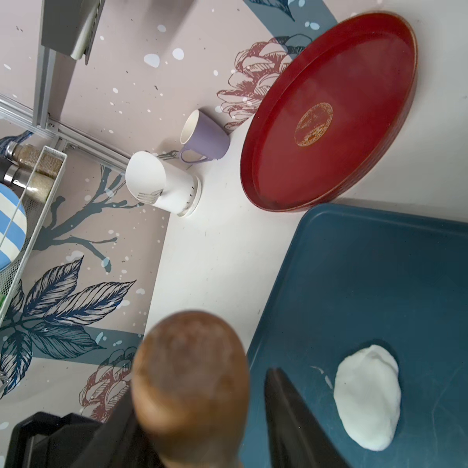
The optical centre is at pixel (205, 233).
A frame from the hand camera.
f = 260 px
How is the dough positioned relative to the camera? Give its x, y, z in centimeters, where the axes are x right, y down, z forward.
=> (14.3, 13.1, 24.0)
